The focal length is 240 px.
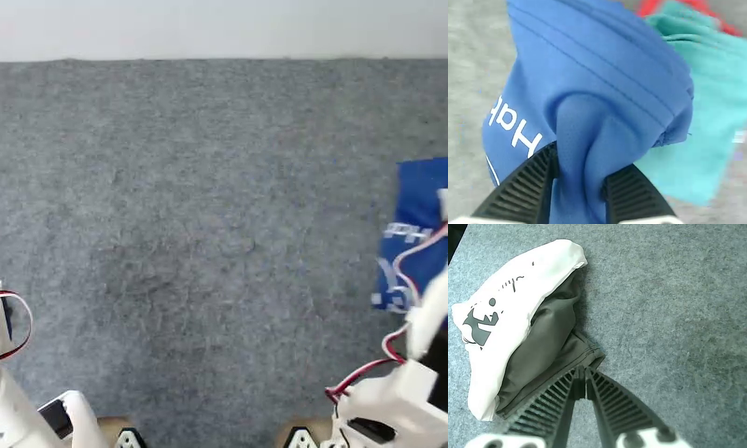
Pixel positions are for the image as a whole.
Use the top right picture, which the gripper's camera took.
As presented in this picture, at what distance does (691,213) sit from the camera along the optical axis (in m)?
0.304

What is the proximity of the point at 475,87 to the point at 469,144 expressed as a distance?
0.193ft

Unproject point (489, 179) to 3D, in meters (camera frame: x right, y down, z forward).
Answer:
(-0.115, 0.072, 0.253)

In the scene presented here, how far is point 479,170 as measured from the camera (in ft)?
0.819

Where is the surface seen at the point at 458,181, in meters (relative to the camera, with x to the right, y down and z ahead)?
(-0.146, 0.073, 0.249)

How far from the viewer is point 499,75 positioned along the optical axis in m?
0.233

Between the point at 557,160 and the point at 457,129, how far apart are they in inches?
6.75

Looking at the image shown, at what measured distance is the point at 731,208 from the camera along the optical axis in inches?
12.39

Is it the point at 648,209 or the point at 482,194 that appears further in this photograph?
the point at 482,194

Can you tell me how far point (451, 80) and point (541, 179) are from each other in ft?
0.603

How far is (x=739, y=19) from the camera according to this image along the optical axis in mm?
263

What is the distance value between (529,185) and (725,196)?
29.6cm

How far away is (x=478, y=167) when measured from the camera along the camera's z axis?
249 millimetres

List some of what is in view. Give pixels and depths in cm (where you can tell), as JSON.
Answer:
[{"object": "red shirt", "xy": [650, 4], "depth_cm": 24.2}, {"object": "blue shirt", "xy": [596, 73]}, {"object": "teal shirt", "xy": [702, 105]}]

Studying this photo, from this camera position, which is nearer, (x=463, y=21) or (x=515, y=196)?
(x=515, y=196)

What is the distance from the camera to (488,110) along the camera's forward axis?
238mm

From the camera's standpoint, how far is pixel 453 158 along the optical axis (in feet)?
0.798
